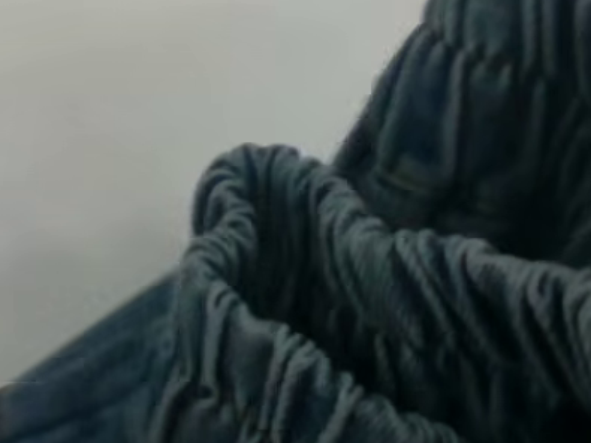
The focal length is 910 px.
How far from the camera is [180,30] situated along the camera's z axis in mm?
338

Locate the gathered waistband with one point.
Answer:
(395, 352)

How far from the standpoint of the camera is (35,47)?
317 millimetres

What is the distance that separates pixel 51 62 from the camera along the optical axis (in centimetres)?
31.5

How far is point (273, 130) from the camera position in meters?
0.322

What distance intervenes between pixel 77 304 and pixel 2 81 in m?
0.086

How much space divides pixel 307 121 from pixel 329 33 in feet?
0.151

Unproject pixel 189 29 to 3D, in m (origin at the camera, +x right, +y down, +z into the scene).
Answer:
(-0.039, -0.070, 0.339)

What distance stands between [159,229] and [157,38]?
81 mm

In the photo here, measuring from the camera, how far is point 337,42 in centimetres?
35.3

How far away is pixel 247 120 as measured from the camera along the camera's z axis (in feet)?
1.054

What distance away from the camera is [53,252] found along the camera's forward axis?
0.905ft

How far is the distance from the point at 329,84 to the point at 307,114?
0.018m

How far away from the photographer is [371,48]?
35.5 centimetres

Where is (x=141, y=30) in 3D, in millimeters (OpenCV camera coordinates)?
(-55, -68, 333)
